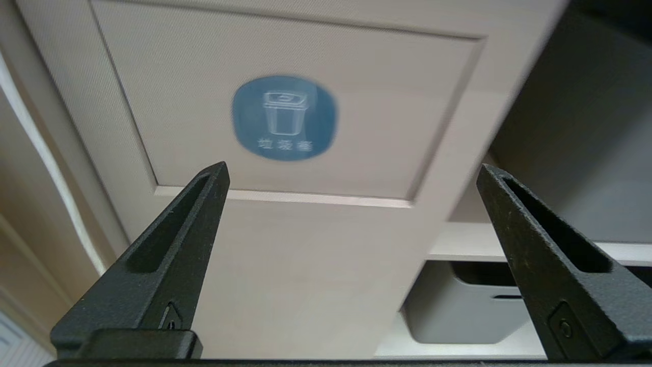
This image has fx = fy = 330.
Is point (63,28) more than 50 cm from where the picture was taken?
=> no
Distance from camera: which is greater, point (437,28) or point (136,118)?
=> point (136,118)
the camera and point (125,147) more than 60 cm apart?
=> no
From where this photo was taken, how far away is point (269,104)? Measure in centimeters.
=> approx. 29.7 cm
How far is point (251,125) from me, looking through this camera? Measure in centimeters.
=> approx. 31.3 cm
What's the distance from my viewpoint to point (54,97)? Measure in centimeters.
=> approx. 26.7 cm
